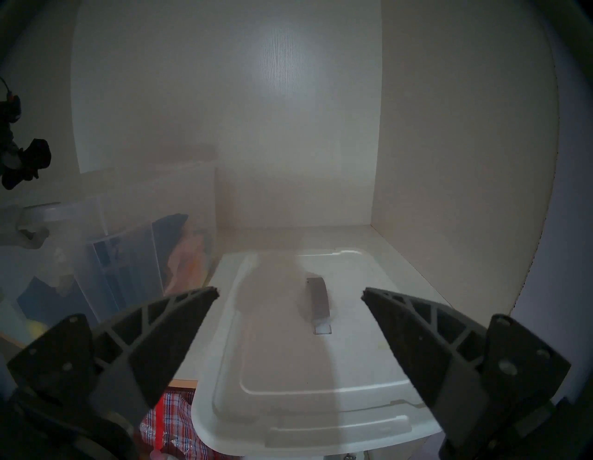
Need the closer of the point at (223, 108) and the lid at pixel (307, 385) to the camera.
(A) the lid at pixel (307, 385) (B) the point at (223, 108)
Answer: (A) the lid at pixel (307, 385)
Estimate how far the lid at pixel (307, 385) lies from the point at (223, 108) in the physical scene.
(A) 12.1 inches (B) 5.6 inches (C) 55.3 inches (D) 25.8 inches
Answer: (D) 25.8 inches
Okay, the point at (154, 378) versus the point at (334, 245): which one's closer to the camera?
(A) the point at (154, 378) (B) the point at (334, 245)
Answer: (A) the point at (154, 378)
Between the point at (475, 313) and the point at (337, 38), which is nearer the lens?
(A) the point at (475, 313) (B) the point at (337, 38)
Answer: (A) the point at (475, 313)
